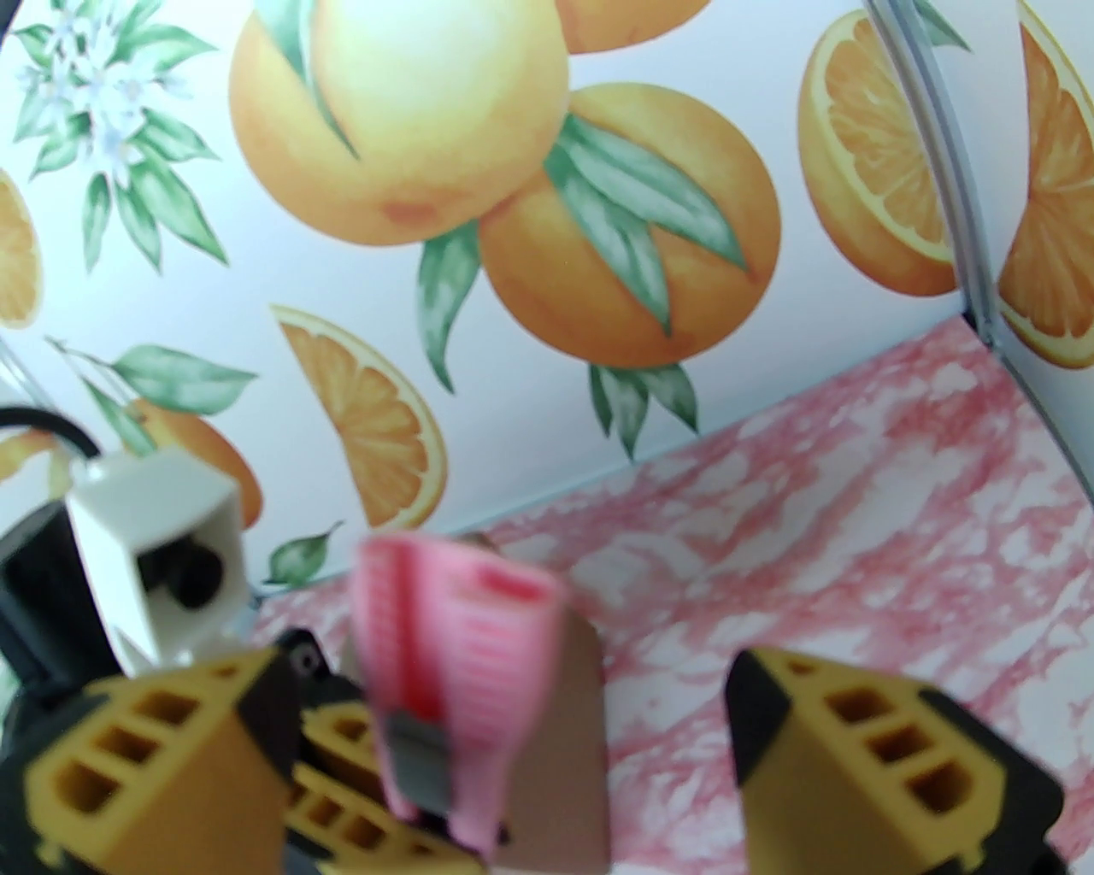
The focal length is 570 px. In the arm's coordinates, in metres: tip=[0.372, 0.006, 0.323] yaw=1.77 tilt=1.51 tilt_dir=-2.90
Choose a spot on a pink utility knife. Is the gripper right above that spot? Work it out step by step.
Pink utility knife: pixel (457, 627)
Going straight down, the gripper lands at: (525, 693)
Offset right in the picture ≈ 0.002 m
Offset up in the picture ≈ 0.001 m
Picture right, in the arm's axes = (cos(yaw), sin(yaw)) = (cos(1.77), sin(1.77)) = (-0.198, 0.980)
Picture up, in the arm's axes = (-sin(yaw), cos(yaw)) = (-0.980, -0.198)
Move = offset right × picture right + offset up × picture up = 0.002 × (-0.198, 0.980) + 0.001 × (-0.980, -0.198) = (-0.001, 0.002) m
New position = tip + move = (0.372, 0.006) + (-0.001, 0.002) = (0.371, 0.008) m
Length of the move = √((-0.001)² + 0.002²) = 0.002 m
Lined up (within 0.02 m)? 0.002 < 0.02, so yes
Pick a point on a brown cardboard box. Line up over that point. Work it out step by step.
Brown cardboard box: pixel (560, 776)
Going straight down, the gripper lands at: (525, 693)
Offset right in the picture ≈ -0.134 m (as if seen from straight overhead; perspective puts the point's pixel right of the landing spot)
Offset up in the picture ≈ 0.090 m (as if seen from straight overhead; perspective puts the point's pixel below the landing spot)
Picture right, in the arm's axes = (cos(yaw), sin(yaw)) = (cos(1.77), sin(1.77)) = (-0.198, 0.980)
Picture up, in the arm's axes = (-sin(yaw), cos(yaw)) = (-0.980, -0.198)
Move = offset right × picture right + offset up × picture up = -0.134 × (-0.198, 0.980) + 0.090 × (-0.980, -0.198) = (-0.062, -0.149) m
New position = tip + move = (0.372, 0.006) + (-0.062, -0.149) = (0.310, -0.143) m
Length of the move = √((-0.062)² + (-0.149)²) = 0.161 m
Lined up already (within 0.02 m)? 0.161 ≥ 0.02, so no
